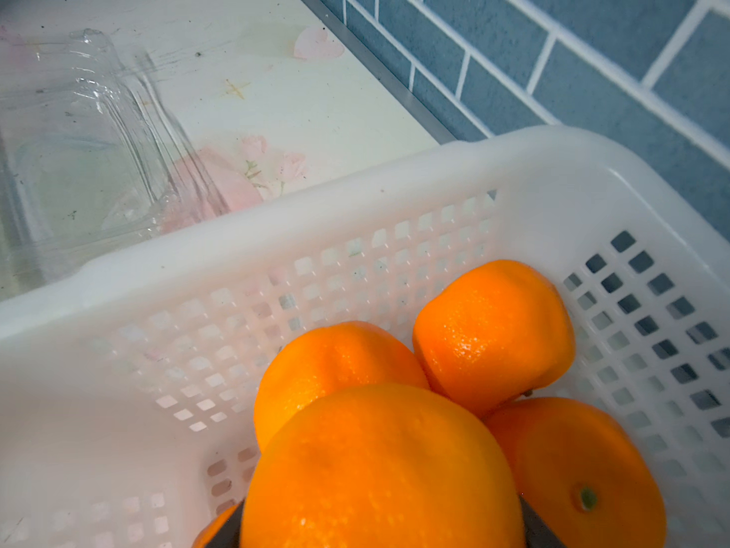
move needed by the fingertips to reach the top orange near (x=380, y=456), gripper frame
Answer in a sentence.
It needs 2 mm to the right, 30 mm up and 12 mm back.

